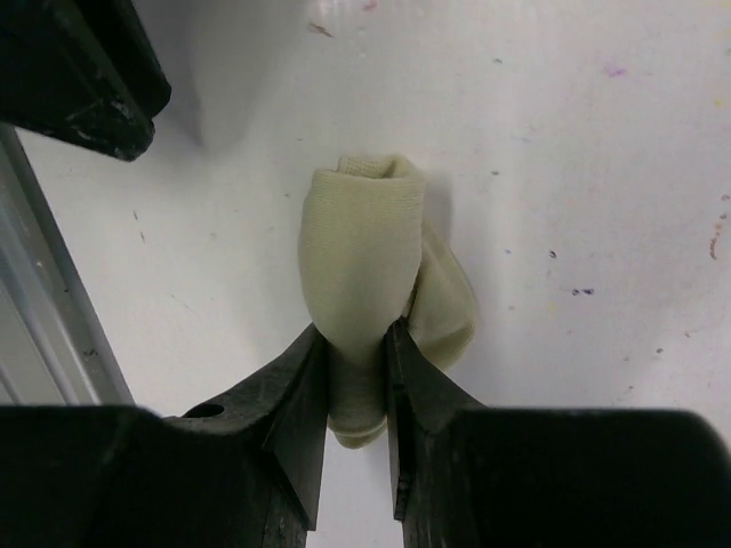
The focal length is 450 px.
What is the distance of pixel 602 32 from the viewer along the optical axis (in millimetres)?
109

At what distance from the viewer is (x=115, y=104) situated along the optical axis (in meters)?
0.094

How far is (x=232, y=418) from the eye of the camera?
70 mm

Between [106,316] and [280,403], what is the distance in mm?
131

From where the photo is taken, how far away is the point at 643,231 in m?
0.128

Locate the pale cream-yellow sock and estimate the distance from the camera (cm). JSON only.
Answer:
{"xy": [360, 246], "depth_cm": 11.1}

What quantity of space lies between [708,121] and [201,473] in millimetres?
137

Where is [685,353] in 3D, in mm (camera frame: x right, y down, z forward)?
(99, 26, 142)

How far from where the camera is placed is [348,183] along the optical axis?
4.28 inches

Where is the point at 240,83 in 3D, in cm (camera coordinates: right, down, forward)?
(-3.9, -5.4, 12.9)

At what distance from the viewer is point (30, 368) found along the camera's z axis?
19.4 cm

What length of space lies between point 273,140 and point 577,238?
0.095 m

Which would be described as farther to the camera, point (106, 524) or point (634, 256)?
point (634, 256)

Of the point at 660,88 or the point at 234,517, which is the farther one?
the point at 660,88

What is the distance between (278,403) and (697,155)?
0.401ft

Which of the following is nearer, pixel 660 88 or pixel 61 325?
pixel 660 88

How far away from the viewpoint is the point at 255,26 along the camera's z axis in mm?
122

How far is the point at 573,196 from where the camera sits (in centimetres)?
12.7
